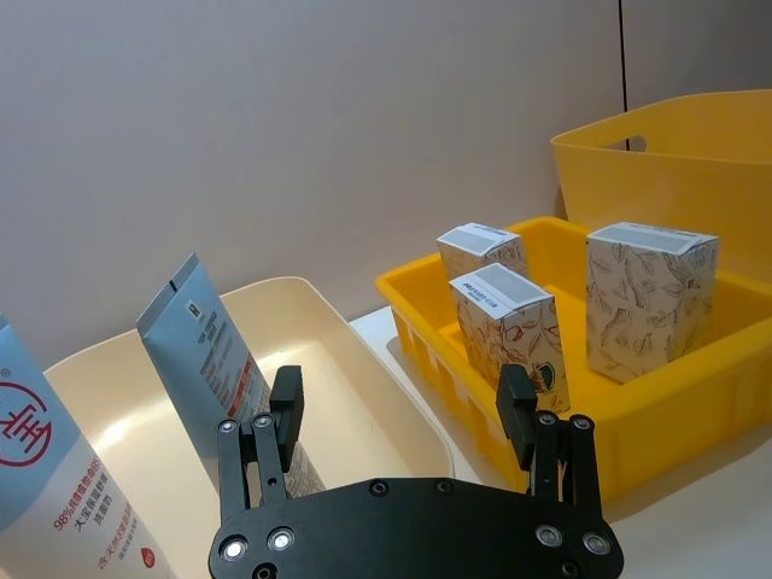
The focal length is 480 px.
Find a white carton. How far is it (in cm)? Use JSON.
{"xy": [649, 274], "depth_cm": 27.1}
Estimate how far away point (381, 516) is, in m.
0.117
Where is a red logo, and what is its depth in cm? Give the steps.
Position in the image: (25, 428)
Opposite edges: (25, 387), (25, 465)
Size in pixels = 465 - 387 = 78 px
Physical size ~ 3.4 cm
Distance from the camera = focal length * physical size / size in pixels = 480 * 3.4 / 78 = 20.9 cm
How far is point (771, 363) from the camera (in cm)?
23.9
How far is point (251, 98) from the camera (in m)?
0.415
